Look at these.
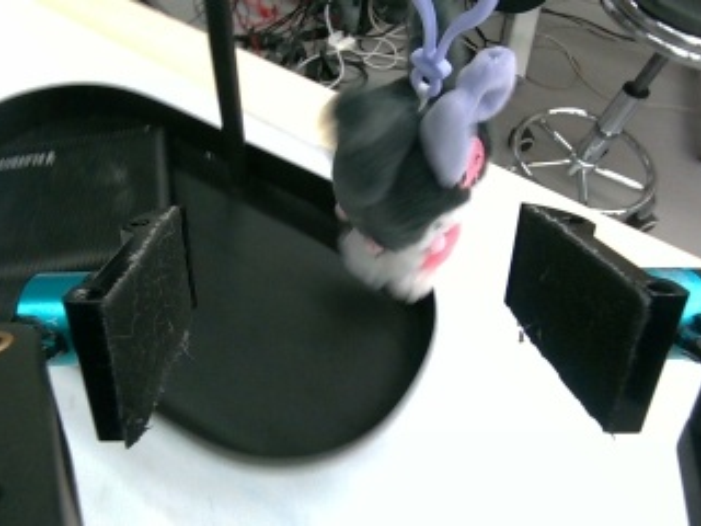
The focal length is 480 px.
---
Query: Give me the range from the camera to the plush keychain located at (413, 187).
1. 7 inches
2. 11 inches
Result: 1
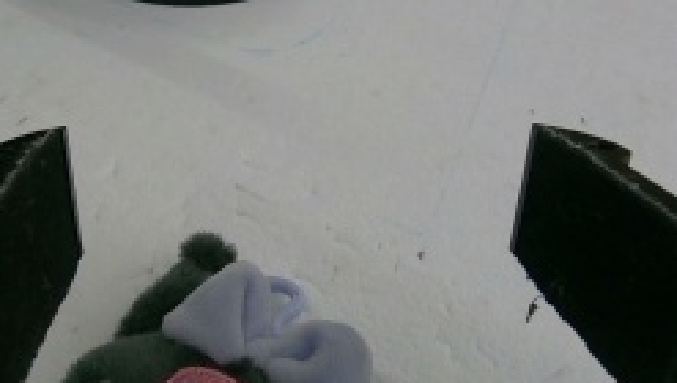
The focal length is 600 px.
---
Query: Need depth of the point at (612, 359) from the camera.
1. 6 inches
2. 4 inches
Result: 2
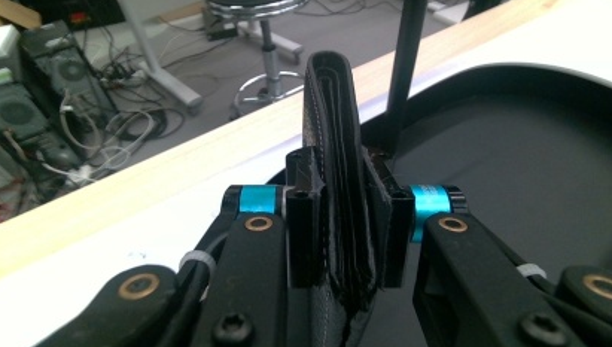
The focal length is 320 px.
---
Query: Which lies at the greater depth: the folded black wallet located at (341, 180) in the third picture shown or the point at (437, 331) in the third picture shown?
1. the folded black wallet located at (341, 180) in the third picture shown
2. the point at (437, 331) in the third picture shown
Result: 1
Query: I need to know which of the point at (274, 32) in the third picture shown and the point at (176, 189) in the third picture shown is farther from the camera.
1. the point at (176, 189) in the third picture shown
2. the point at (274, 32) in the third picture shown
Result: 2
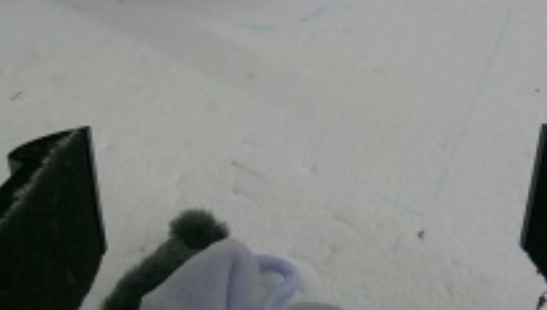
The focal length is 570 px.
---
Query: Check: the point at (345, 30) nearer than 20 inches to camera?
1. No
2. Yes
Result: 2
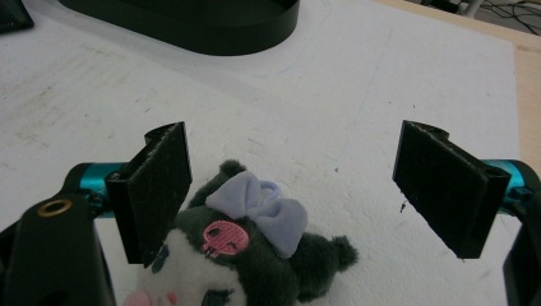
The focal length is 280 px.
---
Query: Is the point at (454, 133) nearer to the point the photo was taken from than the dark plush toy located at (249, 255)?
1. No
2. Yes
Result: 1
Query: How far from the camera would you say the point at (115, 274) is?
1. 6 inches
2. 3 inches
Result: 1
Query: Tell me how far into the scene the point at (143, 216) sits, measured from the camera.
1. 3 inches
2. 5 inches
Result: 1
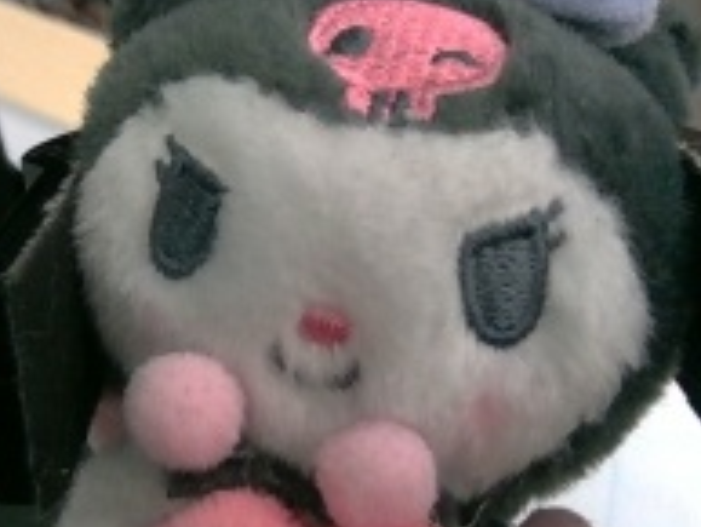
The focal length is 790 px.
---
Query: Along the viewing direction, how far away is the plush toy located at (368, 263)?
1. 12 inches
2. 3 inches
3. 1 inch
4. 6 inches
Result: 2
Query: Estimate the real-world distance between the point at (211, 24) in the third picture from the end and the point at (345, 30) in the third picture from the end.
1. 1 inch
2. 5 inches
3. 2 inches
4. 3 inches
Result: 3
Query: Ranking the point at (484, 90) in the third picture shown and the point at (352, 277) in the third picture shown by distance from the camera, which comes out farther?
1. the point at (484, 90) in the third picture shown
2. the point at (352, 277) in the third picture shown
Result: 1
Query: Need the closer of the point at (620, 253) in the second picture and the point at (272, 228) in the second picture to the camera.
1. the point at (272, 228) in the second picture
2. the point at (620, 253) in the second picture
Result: 2
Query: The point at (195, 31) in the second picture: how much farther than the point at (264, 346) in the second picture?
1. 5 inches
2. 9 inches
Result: 1
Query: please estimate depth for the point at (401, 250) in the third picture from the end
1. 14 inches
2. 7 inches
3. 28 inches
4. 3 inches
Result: 2
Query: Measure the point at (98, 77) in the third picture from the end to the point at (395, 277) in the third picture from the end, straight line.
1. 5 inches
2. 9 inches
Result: 1
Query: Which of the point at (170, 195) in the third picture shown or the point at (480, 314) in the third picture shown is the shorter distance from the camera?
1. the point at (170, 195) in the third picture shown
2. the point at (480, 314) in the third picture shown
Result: 2
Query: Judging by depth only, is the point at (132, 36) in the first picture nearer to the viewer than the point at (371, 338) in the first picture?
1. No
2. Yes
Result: 1
